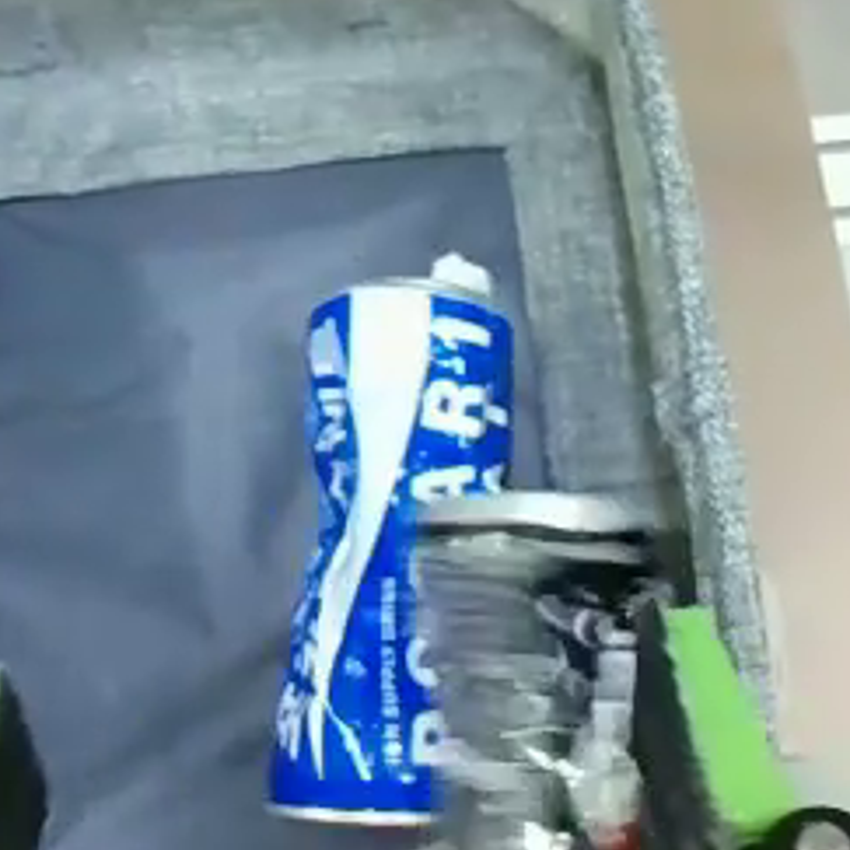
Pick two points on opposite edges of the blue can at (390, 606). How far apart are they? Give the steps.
True size ≈ 12.6 cm
Endpoints: (372, 824), (418, 281)
Size in pixels = √((418 - 372)² + (824 - 281)²) = 545 px
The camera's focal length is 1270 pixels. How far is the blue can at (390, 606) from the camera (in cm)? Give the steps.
Distance = focal length · true size / size in pixels = 1270 · 12.6 / 545 = 29.4 cm
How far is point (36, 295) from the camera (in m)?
0.362
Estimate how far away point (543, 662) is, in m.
0.258
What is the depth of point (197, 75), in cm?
36.3
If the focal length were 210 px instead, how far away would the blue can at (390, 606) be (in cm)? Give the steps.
Distance = focal length · true size / size in pixels = 210 · 12.6 / 545 = 4.9 cm
